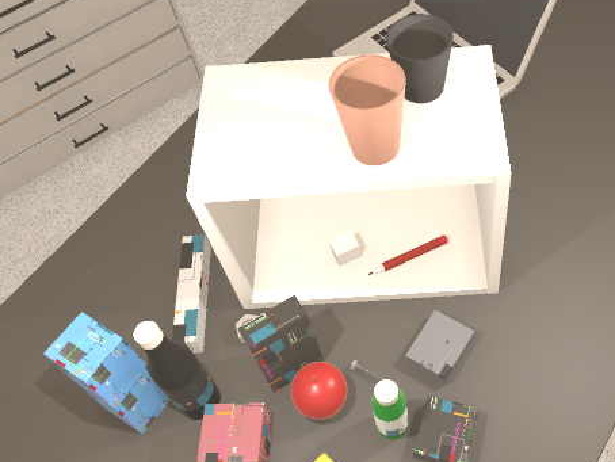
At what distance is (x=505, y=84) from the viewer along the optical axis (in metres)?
1.325

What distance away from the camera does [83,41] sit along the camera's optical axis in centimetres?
223.0

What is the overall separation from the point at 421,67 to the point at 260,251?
0.456 metres

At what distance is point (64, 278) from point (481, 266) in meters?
0.679

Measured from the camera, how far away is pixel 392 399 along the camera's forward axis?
923 mm

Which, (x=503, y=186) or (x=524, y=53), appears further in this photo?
(x=524, y=53)

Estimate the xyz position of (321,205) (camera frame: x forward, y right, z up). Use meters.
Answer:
(1.238, 0.025, 0.043)

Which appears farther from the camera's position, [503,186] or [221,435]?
[221,435]

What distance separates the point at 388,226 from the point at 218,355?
1.087 ft

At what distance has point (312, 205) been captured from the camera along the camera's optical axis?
1241 mm

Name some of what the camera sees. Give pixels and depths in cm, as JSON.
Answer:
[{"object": "bottle", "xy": [176, 371], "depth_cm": 96.5}, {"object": "box", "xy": [109, 371], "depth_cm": 95.6}]

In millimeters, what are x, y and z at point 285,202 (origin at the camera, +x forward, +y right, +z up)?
(1253, -36, 48)

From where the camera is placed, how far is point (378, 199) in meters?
1.225

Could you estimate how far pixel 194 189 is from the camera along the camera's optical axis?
926 millimetres

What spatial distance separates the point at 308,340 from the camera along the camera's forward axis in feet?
3.370

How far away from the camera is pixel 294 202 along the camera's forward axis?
1.250 m

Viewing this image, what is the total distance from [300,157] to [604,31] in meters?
0.795
